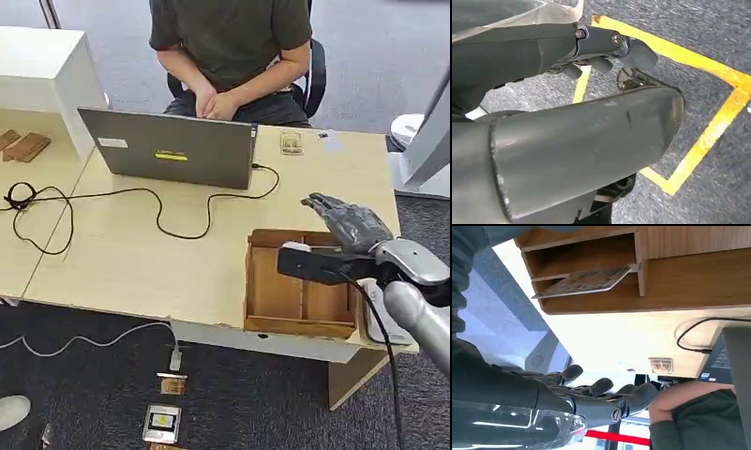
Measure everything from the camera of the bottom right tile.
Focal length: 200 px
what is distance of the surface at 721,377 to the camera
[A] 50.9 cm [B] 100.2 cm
A
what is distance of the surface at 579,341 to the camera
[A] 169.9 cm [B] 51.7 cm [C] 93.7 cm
B
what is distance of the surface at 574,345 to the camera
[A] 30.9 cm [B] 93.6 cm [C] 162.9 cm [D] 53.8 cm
D
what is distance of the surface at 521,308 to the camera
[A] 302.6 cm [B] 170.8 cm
B
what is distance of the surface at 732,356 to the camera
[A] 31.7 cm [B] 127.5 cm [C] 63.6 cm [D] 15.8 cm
A
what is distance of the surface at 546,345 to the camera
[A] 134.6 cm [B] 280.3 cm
A
